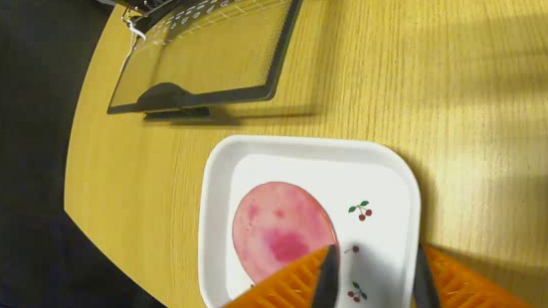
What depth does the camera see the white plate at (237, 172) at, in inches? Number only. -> 9
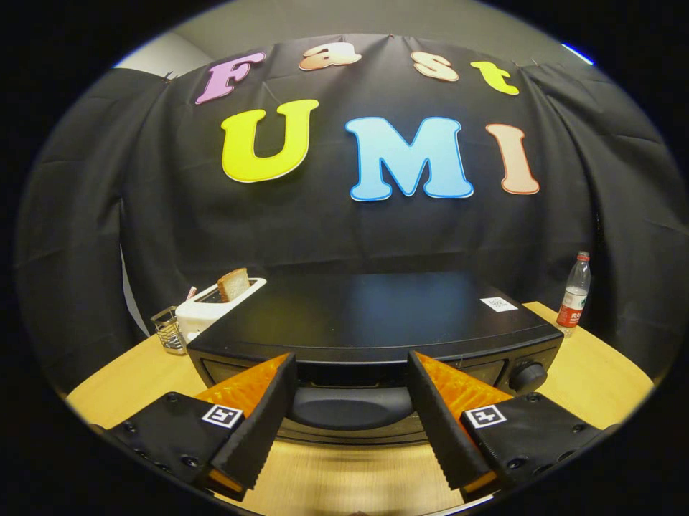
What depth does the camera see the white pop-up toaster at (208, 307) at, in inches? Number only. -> 13
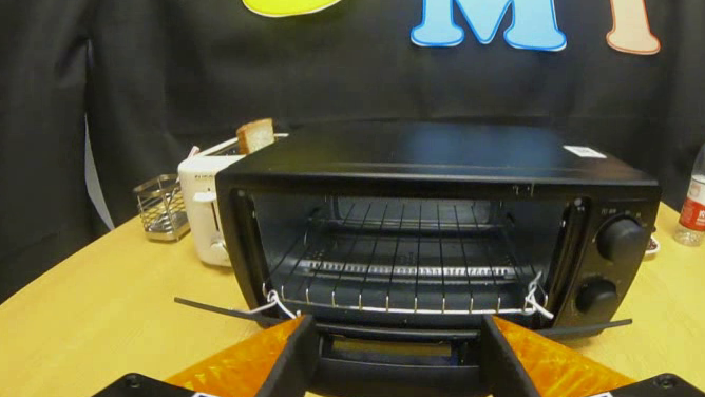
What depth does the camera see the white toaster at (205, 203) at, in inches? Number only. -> 16
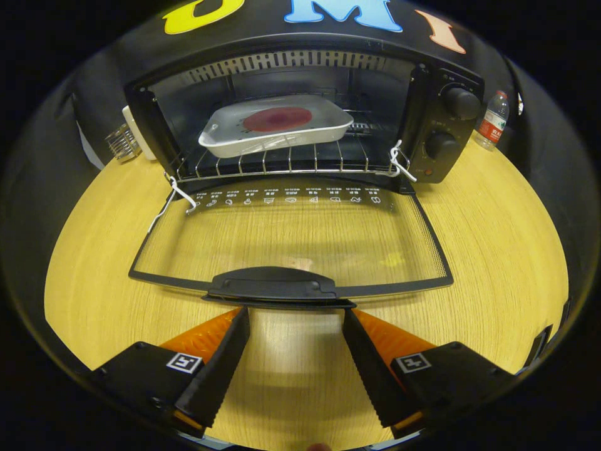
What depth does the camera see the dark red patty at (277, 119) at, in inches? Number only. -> 8
